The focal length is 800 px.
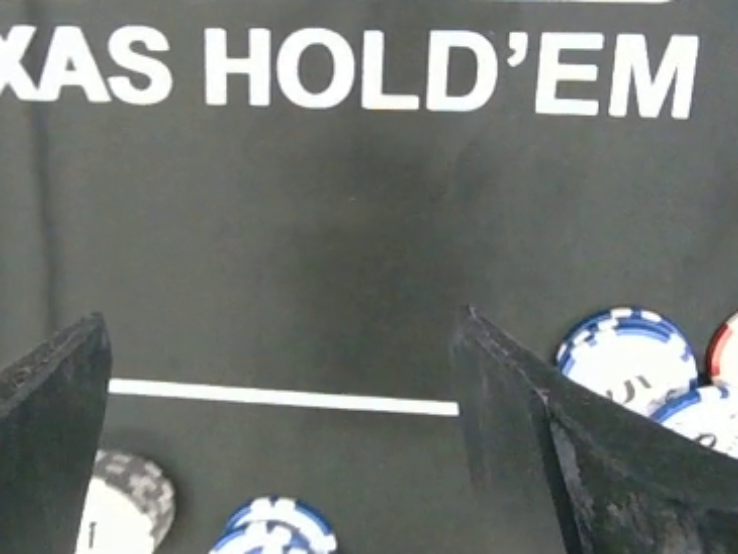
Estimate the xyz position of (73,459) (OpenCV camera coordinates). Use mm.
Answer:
(-47, 29, 125)

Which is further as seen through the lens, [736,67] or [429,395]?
[429,395]

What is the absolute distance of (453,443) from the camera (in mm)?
261

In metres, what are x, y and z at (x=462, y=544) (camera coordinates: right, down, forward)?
(0.031, 0.089, 0.272)

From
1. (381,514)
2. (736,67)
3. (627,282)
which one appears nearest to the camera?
(736,67)

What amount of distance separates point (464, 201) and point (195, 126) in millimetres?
83

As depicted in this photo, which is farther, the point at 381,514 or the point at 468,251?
the point at 381,514

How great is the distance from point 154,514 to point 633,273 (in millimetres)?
167

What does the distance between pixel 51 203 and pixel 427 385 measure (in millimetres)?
132

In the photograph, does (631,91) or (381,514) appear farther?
(381,514)

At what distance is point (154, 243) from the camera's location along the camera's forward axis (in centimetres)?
24.5

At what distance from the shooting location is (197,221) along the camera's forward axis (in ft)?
0.795

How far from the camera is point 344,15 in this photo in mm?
220

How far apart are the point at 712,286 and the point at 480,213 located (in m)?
0.071

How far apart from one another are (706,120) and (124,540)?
21.6 cm

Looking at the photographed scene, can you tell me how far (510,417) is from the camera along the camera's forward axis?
111mm

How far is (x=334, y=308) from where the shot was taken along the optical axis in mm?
249

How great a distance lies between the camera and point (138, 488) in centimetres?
25.6

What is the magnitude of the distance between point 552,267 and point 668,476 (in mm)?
165

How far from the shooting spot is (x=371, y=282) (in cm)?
24.5

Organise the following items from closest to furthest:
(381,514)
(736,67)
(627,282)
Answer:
1. (736,67)
2. (627,282)
3. (381,514)

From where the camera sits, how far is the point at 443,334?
249mm

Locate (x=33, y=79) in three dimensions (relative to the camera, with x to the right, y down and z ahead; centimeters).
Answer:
(-10.2, -6.0, 23.1)
